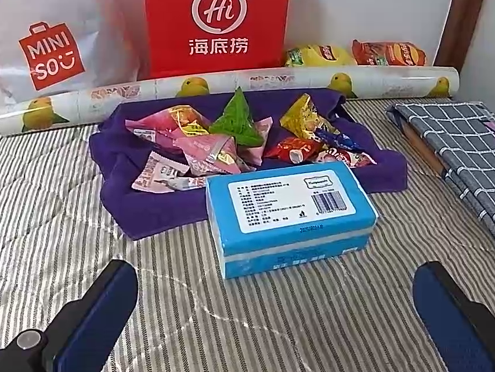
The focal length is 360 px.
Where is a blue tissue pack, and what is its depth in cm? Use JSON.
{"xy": [276, 218], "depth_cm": 32.4}
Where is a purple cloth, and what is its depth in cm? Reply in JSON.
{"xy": [144, 213], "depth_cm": 35.2}
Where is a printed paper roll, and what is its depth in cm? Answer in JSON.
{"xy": [360, 82], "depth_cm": 60.6}
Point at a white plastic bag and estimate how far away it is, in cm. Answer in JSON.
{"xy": [38, 1], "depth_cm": 37.2}
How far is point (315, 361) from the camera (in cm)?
27.5
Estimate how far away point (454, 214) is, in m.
0.434
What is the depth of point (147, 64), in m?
0.592
